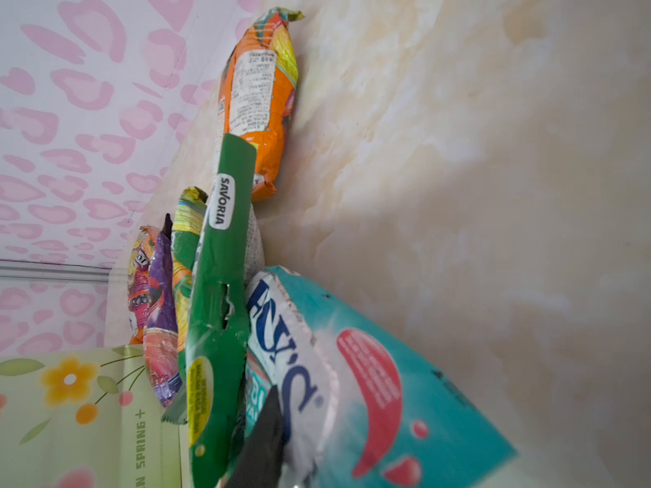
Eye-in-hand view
What's the camera's distance to the spot at pixel (x=564, y=382), in cm? Just the number.

9.7

How far off is the spot at pixel (x=310, y=347) from the spot at pixel (x=564, y=382), in cm? Just the number.

8.8

What's the distance from my viewpoint to the spot at pixel (x=169, y=365), in cm? Just the number.

20.8

Estimate the distance that separates the spot at pixel (x=192, y=146) and the spot at pixel (x=238, y=467). (in cm) Just the number.

40.4

Depth estimate for the spot at pixel (x=238, y=467), please. (in cm) Just the number.

6.1

is the spot at pixel (x=133, y=188) further away than 41 centimeters from cam

yes

Which of the spot at pixel (x=192, y=146) and the spot at pixel (x=492, y=138) is at the greater distance from the camera?

spot at pixel (x=192, y=146)

please estimate depth for the spot at pixel (x=310, y=347)
(in cm) Just the number.

8.4

